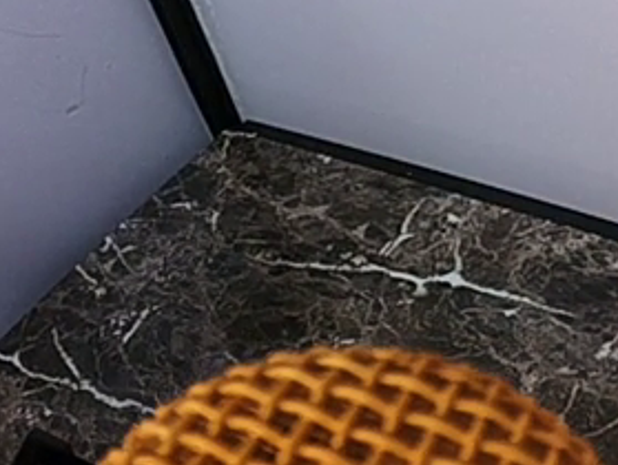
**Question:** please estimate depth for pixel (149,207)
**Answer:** 77.3cm

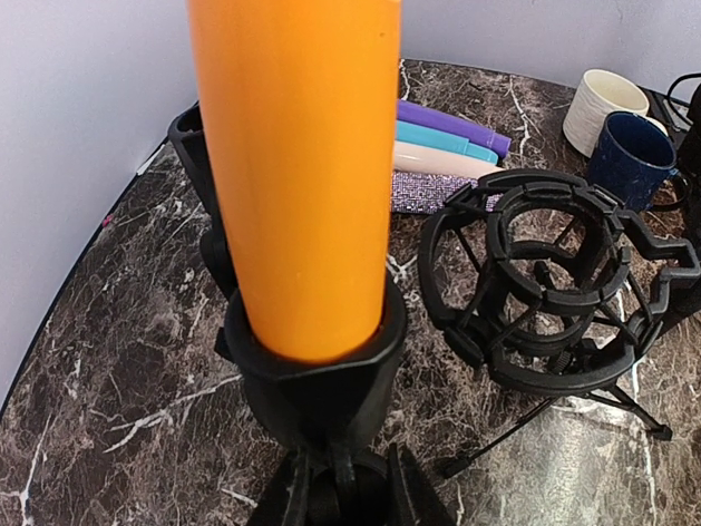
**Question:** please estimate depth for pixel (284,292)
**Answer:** 6.7cm

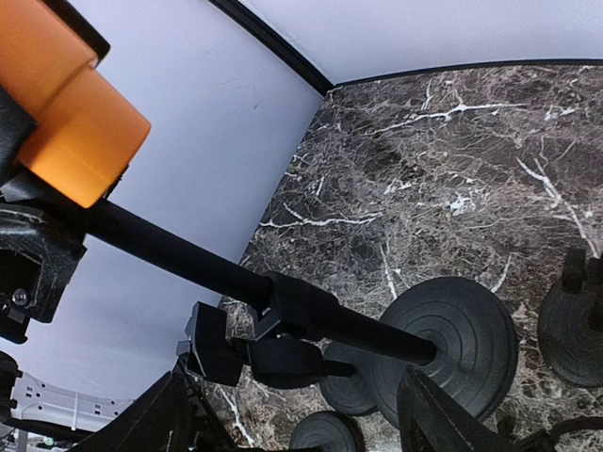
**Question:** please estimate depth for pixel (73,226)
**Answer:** 6.9cm

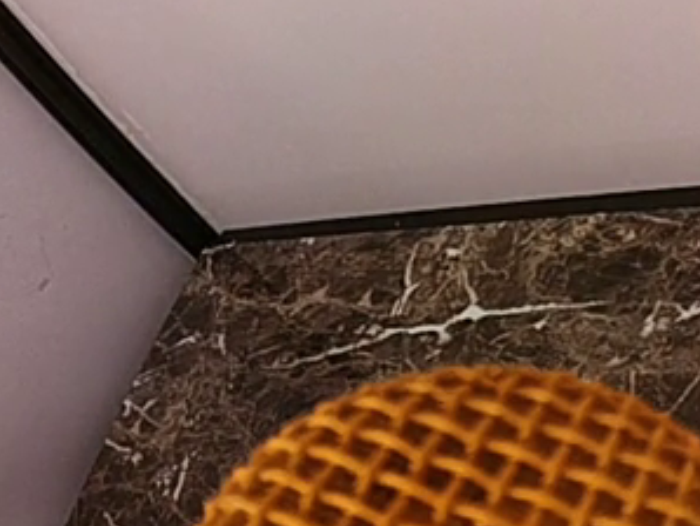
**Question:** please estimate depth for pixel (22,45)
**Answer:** 71.0cm

